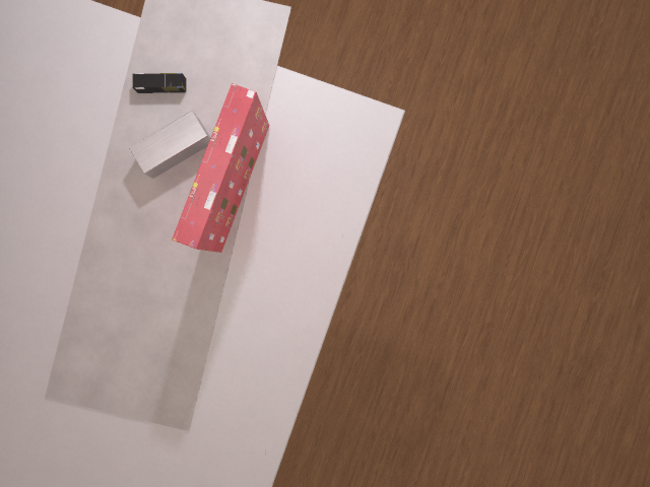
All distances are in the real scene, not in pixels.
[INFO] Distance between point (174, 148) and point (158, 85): 108 mm
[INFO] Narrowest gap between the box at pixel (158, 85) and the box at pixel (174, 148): 46 mm
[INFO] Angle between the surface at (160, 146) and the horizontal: 0°
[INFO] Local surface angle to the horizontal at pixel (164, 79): 0°
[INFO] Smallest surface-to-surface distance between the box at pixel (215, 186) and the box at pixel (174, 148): 39 mm
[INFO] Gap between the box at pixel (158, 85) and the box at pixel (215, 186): 109 mm
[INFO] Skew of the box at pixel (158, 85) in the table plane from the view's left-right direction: 1°
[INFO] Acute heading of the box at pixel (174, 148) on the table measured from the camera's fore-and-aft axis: 59°
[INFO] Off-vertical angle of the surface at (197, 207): 90°
